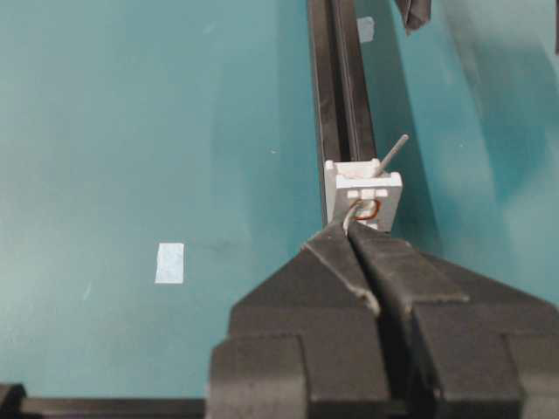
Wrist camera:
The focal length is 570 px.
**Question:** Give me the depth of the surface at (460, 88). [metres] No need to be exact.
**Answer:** Roughly 0.27 m.

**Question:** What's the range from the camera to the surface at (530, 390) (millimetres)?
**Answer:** That's 70 mm.

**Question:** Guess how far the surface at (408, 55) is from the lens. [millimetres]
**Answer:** 287 mm from the camera.

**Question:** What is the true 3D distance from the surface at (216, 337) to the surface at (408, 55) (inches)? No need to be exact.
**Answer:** roughly 7 in

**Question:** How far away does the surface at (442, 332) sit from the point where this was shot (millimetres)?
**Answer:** Maybe 80 mm.

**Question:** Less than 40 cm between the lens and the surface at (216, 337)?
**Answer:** Yes.

